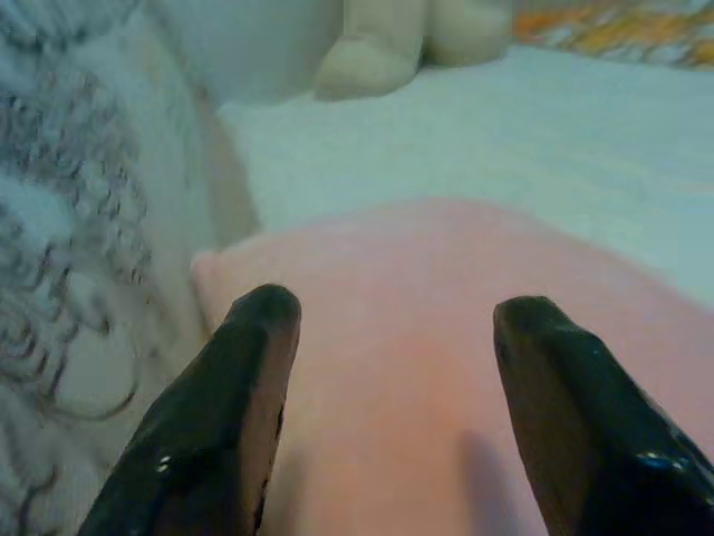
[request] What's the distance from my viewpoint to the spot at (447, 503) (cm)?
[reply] Around 12.7 cm
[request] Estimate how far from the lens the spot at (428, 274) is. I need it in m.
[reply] Around 0.224 m
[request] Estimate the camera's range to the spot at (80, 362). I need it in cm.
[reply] Around 12.4 cm
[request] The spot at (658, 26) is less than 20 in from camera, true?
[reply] No
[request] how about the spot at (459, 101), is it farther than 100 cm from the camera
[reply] No
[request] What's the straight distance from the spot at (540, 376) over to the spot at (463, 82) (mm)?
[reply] Around 914 mm
